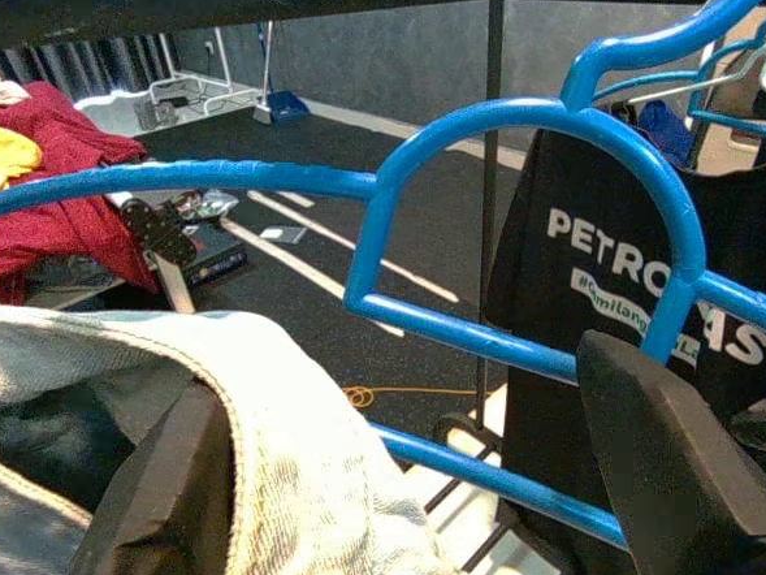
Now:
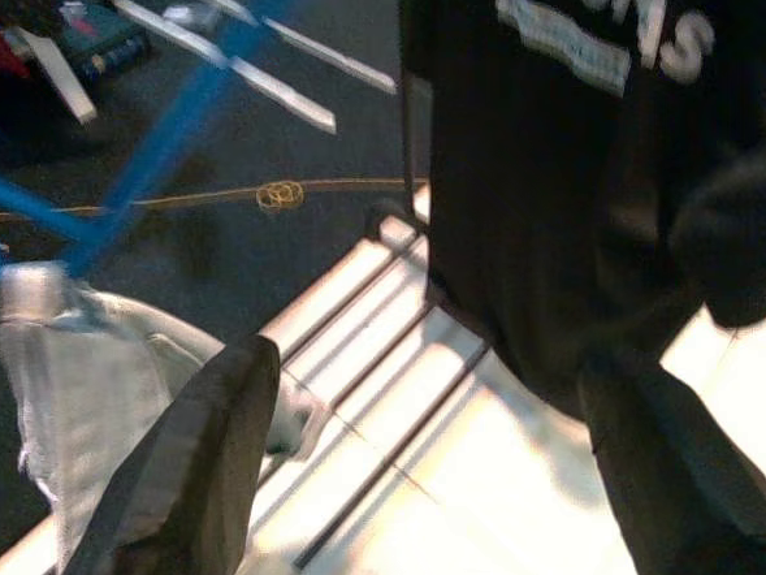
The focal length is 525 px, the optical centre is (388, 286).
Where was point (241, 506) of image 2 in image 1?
on the gripper
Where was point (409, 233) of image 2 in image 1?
[477, 448]
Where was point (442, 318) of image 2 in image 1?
[512, 540]
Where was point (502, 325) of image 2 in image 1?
[580, 561]
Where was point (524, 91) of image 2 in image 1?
hidden
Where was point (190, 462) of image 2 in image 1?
on the gripper
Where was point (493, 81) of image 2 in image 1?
[571, 341]
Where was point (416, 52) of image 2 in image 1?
[500, 307]
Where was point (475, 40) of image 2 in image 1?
[554, 308]
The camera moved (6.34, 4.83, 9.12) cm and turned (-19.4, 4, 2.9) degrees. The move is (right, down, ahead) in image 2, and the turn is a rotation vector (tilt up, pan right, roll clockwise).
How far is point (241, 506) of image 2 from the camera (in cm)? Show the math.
In image 1: it moves with the camera, so can't triangulate
Estimated depth: about 8.4 cm
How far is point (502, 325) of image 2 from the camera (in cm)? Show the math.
In image 1: (580, 561)
Lens distortion: small
Corrected for the turn = (580, 561) rotated by (19.4, -4, -2.9) degrees = (530, 351)
Parallax in x = 530 - 502 = 28 px
Pixels from centre = 530 - 388 = 142 px
Depth = (focal length * move right - pixels from centre * move ahead) / parallax = (525 * 6.34 - 142 * 9.12) / 28 = (3328.5 - 1295.04) / 28 = 2033.46 / 28 = 72.6 cm
